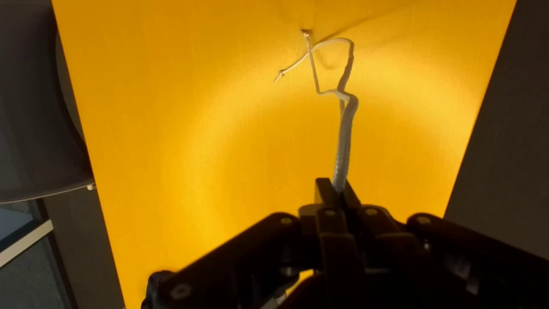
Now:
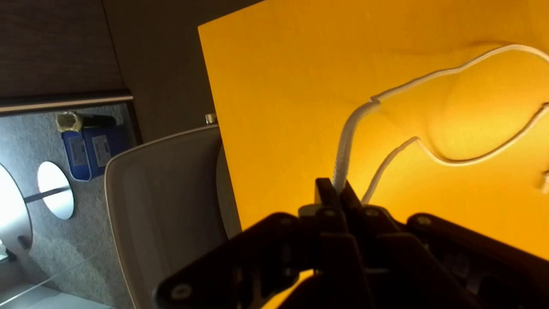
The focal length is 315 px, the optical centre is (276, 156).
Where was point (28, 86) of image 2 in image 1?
out of view
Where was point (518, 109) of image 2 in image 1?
[271, 27]
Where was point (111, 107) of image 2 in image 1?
out of view
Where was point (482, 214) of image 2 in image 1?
[247, 99]
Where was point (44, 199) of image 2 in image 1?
out of view
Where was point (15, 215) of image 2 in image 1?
out of view
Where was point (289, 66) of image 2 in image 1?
out of view
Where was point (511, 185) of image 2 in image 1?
[264, 80]
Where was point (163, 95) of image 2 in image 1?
out of view
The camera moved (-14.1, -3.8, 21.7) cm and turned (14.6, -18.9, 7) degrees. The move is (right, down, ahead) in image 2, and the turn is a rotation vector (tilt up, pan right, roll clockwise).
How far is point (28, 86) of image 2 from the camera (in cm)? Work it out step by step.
Same point in image 1: out of view, so can't triangulate
Estimated depth ~ 177.0 cm
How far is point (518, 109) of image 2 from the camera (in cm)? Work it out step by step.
Same point in image 1: (271, 27)
Lens distortion: small
Corrected for the turn = (271, 27) rotated by (-14.6, 18.9, -7) degrees = (364, 106)
Disparity in x = 364 - 518 = -154 px
Pixels from centre = 364 - 276 = 88 px
Depth = (focal length * move right - pixels from centre * move ahead) / disparity = (315 * (-14.1) - 88 * 21.7) / (-154) = (-4441.5 - 1909.6) / (-154) = -6351.1 / (-154) = 41.2 cm
